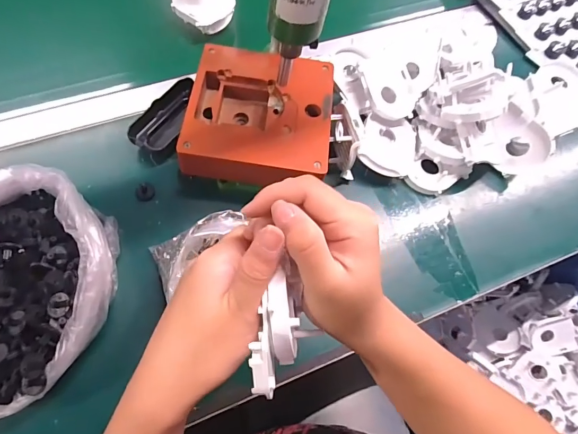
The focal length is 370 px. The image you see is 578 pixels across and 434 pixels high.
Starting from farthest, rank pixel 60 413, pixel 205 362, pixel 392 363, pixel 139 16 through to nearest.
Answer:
pixel 139 16 > pixel 60 413 > pixel 392 363 > pixel 205 362

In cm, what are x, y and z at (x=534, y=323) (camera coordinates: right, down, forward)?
(42.2, 18.6, 69.8)

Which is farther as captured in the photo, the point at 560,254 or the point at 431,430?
the point at 560,254

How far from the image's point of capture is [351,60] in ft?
1.563

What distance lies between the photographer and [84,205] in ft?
1.079

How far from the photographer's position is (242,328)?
0.658 ft

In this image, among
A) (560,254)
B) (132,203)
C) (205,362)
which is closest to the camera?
(205,362)

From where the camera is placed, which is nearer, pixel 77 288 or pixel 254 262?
pixel 254 262

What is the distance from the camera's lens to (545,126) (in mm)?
465

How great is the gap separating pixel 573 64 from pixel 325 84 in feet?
1.254

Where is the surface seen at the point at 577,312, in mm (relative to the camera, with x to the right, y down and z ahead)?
(508, 170, 721)

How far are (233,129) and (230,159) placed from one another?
35 mm

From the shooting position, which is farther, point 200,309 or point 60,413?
point 60,413

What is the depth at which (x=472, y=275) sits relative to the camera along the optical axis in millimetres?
425

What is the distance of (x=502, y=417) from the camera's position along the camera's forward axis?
0.288 m

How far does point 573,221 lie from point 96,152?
56.8 centimetres

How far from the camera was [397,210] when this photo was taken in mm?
444

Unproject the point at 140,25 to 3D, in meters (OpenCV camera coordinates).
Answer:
(-0.726, -0.929, 1.725)

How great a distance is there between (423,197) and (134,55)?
1.747 metres

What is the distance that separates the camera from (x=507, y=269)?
16.85 inches

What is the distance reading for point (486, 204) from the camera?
467 mm

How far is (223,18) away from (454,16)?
0.345m

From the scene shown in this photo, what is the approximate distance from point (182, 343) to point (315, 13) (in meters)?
0.245
